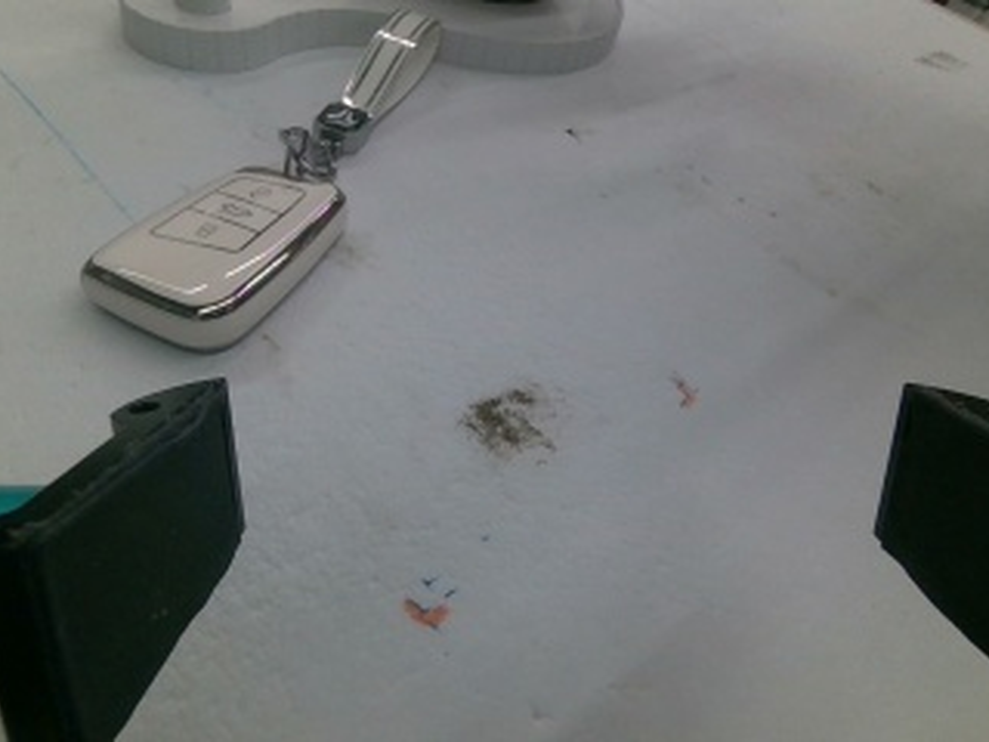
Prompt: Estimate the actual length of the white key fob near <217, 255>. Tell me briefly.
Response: The estimated length of the white key fob near <217, 255> is 2.7 in.

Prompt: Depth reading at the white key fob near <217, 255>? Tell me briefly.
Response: The distance from the camera to the white key fob near <217, 255> is 6.6 in.

